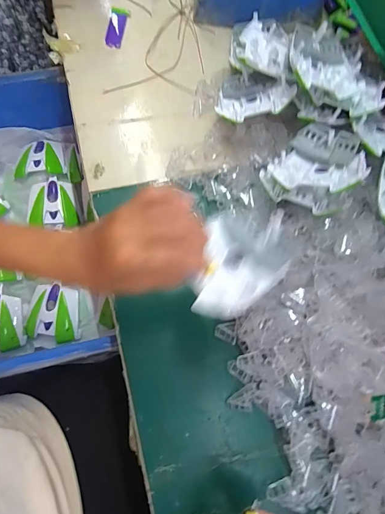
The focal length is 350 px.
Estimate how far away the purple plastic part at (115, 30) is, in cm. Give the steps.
Endpoints: (121, 8), (112, 48)
Physical size ≈ 6.5 cm
Apparent size = √((121 - 112)² + (48 - 8)²) = 41 px
Depth = focal length × physical size / apparent size = 350 × 6.5 / 41 = 55.5 cm
